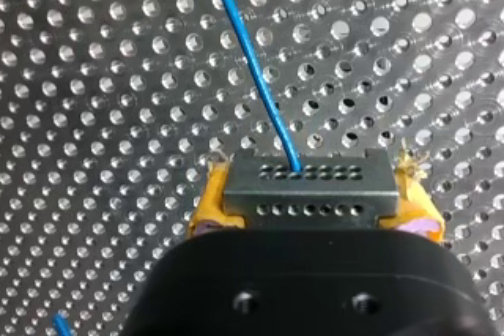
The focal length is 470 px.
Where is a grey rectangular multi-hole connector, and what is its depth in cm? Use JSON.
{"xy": [340, 194], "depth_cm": 11.5}
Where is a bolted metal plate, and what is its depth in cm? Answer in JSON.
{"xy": [471, 56], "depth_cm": 23.2}
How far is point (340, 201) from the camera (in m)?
0.12
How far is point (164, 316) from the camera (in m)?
0.07
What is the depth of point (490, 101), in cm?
23.9
